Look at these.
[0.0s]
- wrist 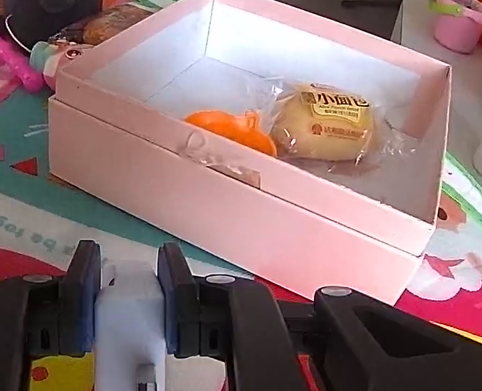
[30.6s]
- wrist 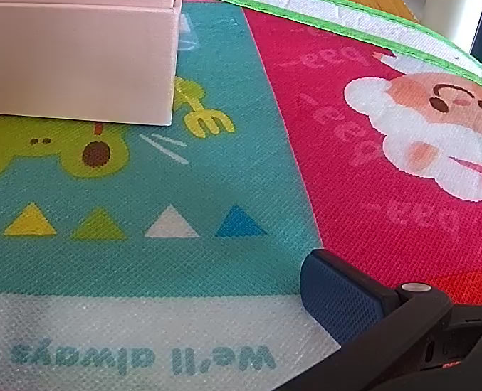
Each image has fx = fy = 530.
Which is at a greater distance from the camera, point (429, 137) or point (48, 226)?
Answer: Point (429, 137)
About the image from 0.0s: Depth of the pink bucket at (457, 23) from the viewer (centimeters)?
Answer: 90.3 cm
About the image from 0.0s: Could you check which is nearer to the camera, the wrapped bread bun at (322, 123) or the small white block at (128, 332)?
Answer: The small white block
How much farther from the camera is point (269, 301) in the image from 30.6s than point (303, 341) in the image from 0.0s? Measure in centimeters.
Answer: 6.1 cm
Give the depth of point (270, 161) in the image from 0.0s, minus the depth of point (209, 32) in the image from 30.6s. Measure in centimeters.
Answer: -3.7 cm
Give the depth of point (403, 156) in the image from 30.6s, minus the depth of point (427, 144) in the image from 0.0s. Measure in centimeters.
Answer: -12.7 cm
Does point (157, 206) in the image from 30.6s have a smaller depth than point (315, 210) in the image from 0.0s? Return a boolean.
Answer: True
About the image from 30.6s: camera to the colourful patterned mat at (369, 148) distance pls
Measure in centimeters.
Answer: 21.4 cm
